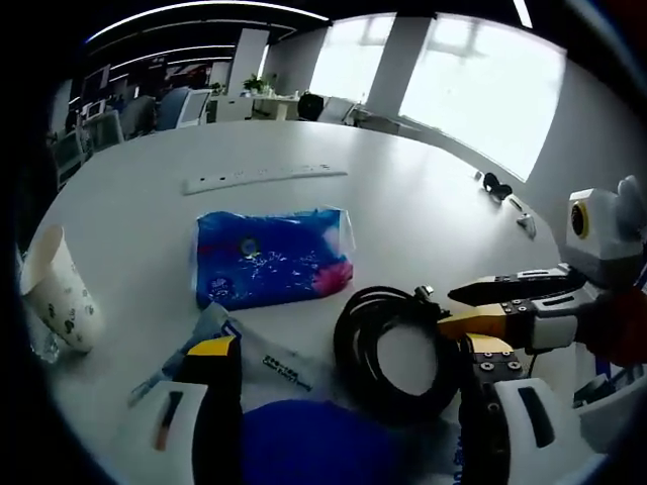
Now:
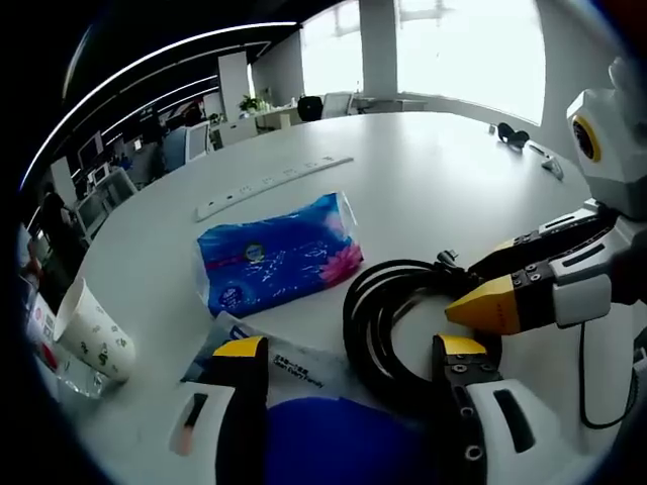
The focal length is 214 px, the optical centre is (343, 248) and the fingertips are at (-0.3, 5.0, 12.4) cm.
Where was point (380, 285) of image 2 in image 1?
[370, 305]
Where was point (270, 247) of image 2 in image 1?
[266, 245]
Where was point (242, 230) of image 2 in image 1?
[242, 222]
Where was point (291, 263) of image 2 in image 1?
[285, 267]
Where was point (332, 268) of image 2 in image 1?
[324, 280]
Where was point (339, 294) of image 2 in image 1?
[329, 306]
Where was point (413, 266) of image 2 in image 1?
[398, 295]
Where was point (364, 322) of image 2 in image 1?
[351, 336]
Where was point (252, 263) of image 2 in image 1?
[246, 257]
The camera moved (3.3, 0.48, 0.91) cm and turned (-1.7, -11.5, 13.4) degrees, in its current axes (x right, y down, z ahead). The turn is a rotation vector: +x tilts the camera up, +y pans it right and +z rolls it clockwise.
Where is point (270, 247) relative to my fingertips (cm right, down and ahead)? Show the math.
Same point in image 1: (266, 245)
Lens distortion: small
With the camera's turn undone = (266, 245) rotated by (1.7, 11.5, -13.4) degrees = (312, 251)
Shift in x = 312 − 270 = 42 px
Pixels from centre = 312 − 343 = -31 px
Depth = (focal length × move right − pixels from centre × move ahead) ÷ shift = (214 × 3.3 − (-31) × 0.91) ÷ 42 = (706.2 − (-28.21)) ÷ 42 = 734.41 ÷ 42 = 17.5 cm
Right of the camera ≈ -6.2 cm
Down from the camera ≈ -0.1 cm
Offset = (right, down, depth) − fingertips = (-6.2, -0.1, 17.5) − (-0.3, 5.0, 12.4) = (-5.9, -5.1, 5.1) cm
Between the fingers? no
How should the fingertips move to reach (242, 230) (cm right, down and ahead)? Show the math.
Same point in image 1: (242, 222)
Lens distortion: small
With the camera's turn undone = (242, 222) rotated by (1.7, 11.5, -13.4) degrees = (286, 235)
Shift in x = 286 − 242 = 44 px
Pixels from centre = 286 − 343 = -57 px
Depth = (focal length × move right − pixels from centre × move ahead) ÷ shift = (214 × 3.3 − (-57) × 0.91) ÷ 44 = (706.2 − (-51.87)) ÷ 44 = 758.07 ÷ 44 = 17.2 cm
Right of the camera ≈ -8.9 cm
Down from the camera ≈ -1.6 cm
Offset = (right, down, depth) − fingertips = (-8.9, -1.6, 17.2) − (-0.3, 5.0, 12.4) = (-8.6, -6.6, 4.8) cm
Between the fingers? no
